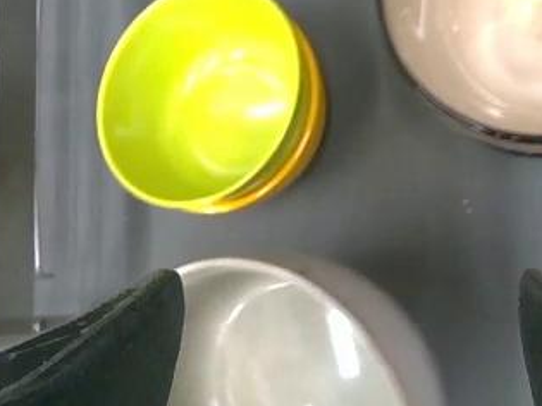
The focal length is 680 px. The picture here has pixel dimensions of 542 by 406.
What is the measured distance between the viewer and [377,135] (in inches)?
14.48

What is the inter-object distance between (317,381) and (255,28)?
17.7 cm

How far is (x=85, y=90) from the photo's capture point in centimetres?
45.9

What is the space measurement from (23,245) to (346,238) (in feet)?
0.583

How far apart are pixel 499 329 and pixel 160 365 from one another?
0.237 m

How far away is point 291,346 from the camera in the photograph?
12.27 inches

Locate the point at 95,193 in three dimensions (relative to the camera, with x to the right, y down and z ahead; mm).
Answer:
(-109, -6, 445)

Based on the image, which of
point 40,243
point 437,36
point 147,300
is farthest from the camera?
point 40,243

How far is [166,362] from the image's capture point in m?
0.141

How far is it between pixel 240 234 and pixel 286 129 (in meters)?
0.109

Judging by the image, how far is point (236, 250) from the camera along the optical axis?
39.7cm

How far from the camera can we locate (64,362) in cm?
9.7

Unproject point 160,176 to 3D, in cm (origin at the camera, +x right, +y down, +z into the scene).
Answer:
(-5.5, -1.4, 35.4)

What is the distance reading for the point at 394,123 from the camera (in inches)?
14.34

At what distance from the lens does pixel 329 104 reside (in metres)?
0.382

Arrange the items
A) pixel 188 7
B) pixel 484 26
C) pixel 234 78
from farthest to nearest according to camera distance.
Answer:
1. pixel 234 78
2. pixel 188 7
3. pixel 484 26

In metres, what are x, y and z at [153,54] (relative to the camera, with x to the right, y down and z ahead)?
(-0.061, -0.079, 0.366)

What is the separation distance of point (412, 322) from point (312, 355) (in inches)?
2.62

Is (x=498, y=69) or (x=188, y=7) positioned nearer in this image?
(x=498, y=69)

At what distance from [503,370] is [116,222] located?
0.248m

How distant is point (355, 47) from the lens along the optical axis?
0.380m

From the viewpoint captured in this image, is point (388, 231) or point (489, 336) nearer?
point (489, 336)

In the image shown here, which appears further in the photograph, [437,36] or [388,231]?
[388,231]
